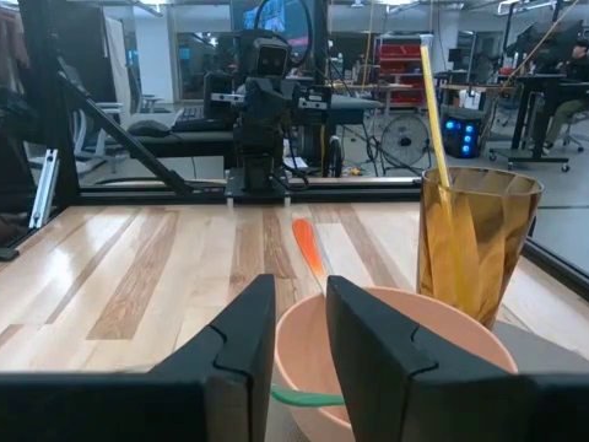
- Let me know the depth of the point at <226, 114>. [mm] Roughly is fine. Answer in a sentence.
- The depth is 570mm.
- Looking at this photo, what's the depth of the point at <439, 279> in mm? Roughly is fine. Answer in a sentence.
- Its depth is about 338mm.
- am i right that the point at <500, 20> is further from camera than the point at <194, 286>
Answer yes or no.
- yes
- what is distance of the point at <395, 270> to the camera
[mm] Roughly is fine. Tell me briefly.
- 519mm or so.
